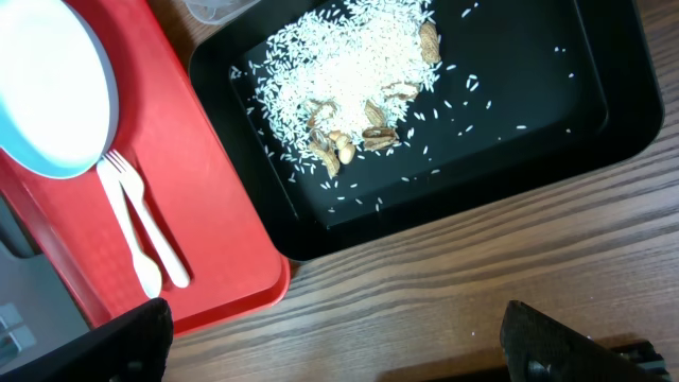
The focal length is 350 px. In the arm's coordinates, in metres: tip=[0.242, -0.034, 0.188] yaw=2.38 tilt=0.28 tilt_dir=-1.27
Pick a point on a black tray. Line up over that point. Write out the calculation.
Black tray: at (590, 115)
Spot straight below the gripper: (396, 165)
Offset right in the image ~ 0.129 m
Offset up in the image ~ 0.044 m
Image right, in the arm's axes = (cos(yaw), sin(yaw)) = (cos(2.38), sin(2.38)) = (-0.724, 0.690)
Image up, in the arm's axes = (-sin(yaw), cos(yaw)) = (-0.690, -0.724)
Move = offset right * image right + offset up * image up = 0.129 * (-0.724, 0.690) + 0.044 * (-0.690, -0.724) = (-0.124, 0.057) m
Goal = tip + move = (0.242, -0.034) + (-0.124, 0.057) = (0.118, 0.023) m
Distance to move = sqrt((-0.124)**2 + 0.057**2) = 0.136 m
Lined up already (within 0.02 m)? 0.136 >= 0.02, so no
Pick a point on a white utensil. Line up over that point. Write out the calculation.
White utensil: at (131, 180)
Spot straight below the gripper: (396, 165)
Offset right in the image ~ -0.265 m
Offset up in the image ~ -0.033 m
Image right, in the arm's axes = (cos(yaw), sin(yaw)) = (cos(2.38), sin(2.38)) = (-0.724, 0.690)
Image up, in the arm's axes = (-sin(yaw), cos(yaw)) = (-0.690, -0.724)
Move = offset right * image right + offset up * image up = -0.265 * (-0.724, 0.690) + (-0.033) * (-0.690, -0.724) = (0.215, -0.159) m
Goal = tip + move = (0.242, -0.034) + (0.215, -0.159) = (0.457, -0.193) m
Distance to move = sqrt(0.215**2 + (-0.159)**2) = 0.267 m
Lined up already (within 0.02 m)? 0.267 >= 0.02, so no
